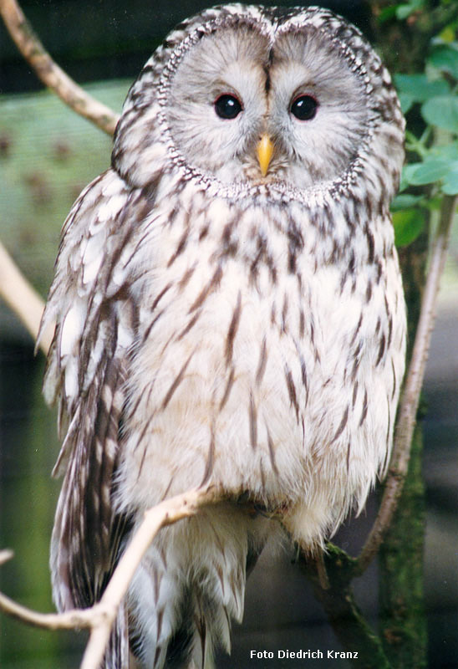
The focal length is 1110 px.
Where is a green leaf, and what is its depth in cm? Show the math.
Position in the image: (420, 86)
Edges: (394, 83), (449, 90)
Size in pixels = √((449 − 394)² + (90 − 83)²) = 55 px
Real size ≈ 3.4 cm
Distance from the camera = focal length × real size ÷ size in pixels = 1110 × 3.4 ÷ 55 = 68.6 cm
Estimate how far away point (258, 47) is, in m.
0.596
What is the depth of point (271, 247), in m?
0.603
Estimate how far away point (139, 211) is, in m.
0.622
